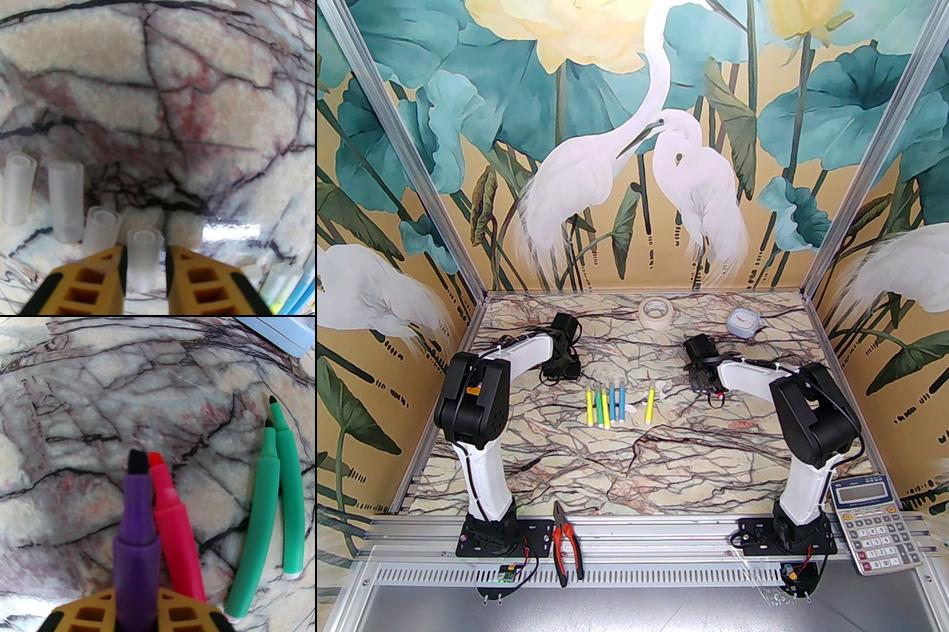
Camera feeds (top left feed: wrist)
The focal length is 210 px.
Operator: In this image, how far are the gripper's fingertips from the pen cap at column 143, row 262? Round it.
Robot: Approximately 0.01m
